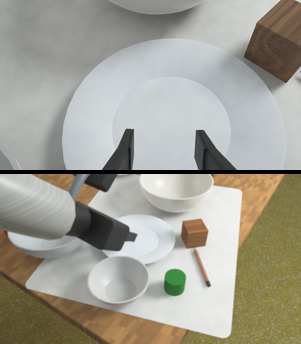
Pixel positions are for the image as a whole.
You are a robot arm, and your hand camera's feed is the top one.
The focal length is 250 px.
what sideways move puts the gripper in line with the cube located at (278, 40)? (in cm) 9.8 to the right
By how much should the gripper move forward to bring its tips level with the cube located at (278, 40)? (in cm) 6.5
